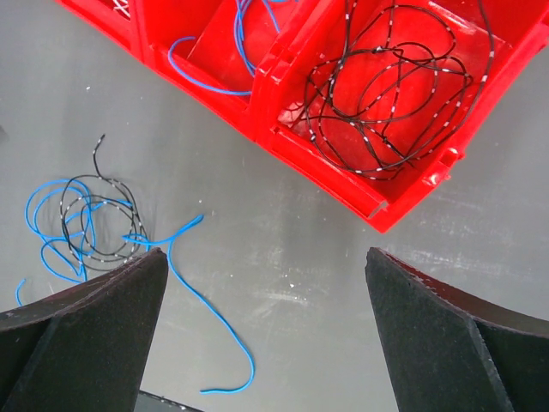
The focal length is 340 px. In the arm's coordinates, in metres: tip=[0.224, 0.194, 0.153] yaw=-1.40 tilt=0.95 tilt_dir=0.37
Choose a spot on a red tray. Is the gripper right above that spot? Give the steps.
Red tray: at (285, 56)
Going straight down, the gripper lands at: (311, 241)
Offset right in the picture ~ -0.005 m
Offset up in the picture ~ 0.119 m
Picture right, in the arm's axes = (cos(yaw), sin(yaw)) = (cos(-1.40), sin(-1.40)) = (0.170, -0.985)
Picture up, in the arm's axes = (-sin(yaw), cos(yaw)) = (0.985, 0.170)
Move = offset right * picture right + offset up * picture up = -0.005 * (0.170, -0.985) + 0.119 * (0.985, 0.170) = (0.116, 0.025) m
Goal = tip + move = (0.224, 0.194) + (0.116, 0.025) = (0.340, 0.219) m
Distance to move = sqrt(0.116**2 + 0.025**2) = 0.119 m
Lined up (within 0.02 m)? 0.119 >= 0.02, so no
